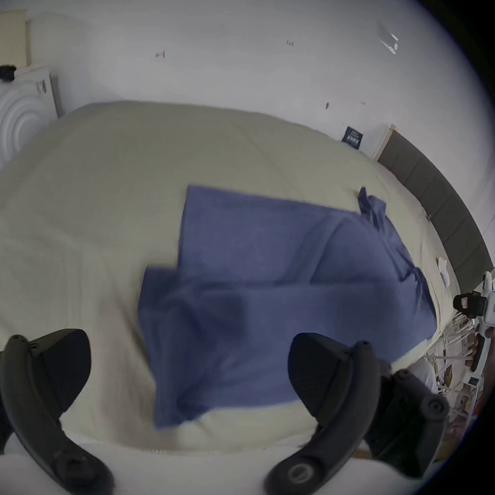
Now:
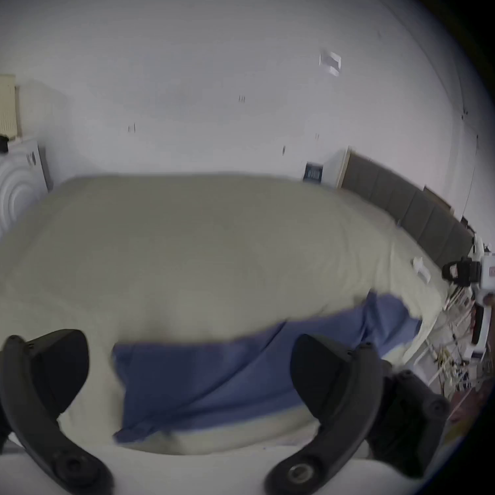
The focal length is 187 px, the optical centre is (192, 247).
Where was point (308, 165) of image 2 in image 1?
[349, 128]
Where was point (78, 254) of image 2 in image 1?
[88, 176]
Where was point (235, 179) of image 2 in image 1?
[274, 123]
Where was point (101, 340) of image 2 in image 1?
[112, 284]
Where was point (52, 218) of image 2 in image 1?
[60, 142]
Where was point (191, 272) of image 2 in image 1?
[236, 207]
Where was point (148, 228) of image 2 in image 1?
[179, 152]
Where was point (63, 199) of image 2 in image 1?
[75, 124]
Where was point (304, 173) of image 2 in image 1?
[343, 135]
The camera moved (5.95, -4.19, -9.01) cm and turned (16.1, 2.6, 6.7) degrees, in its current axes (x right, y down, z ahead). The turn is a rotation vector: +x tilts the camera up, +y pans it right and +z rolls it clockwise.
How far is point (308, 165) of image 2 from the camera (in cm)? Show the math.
Same point in image 1: (349, 128)
Lens distortion: too large to triangulate
Depth by eye ~ 110.7 cm
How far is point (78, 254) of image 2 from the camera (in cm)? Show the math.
Same point in image 1: (88, 176)
Lens distortion: too large to triangulate
Depth by eye ~ 43.6 cm
